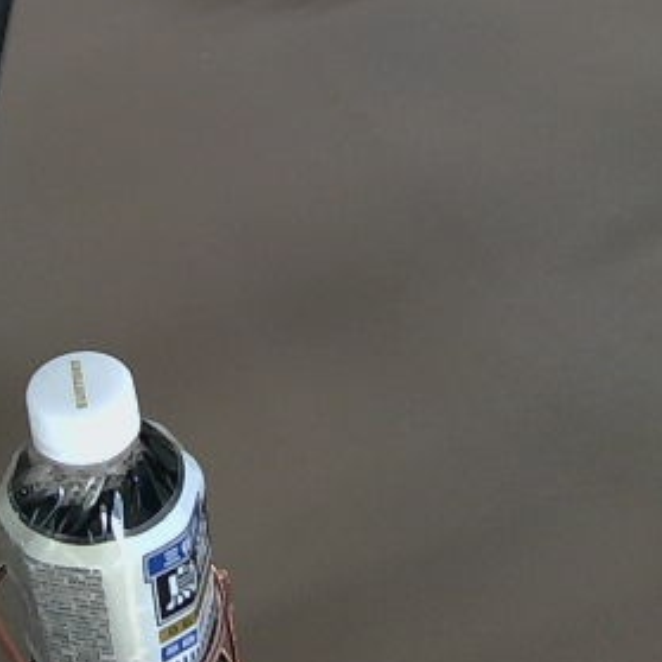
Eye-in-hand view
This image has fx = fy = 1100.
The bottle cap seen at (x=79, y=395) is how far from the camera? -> 304 millimeters
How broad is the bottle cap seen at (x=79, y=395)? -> 31 millimeters
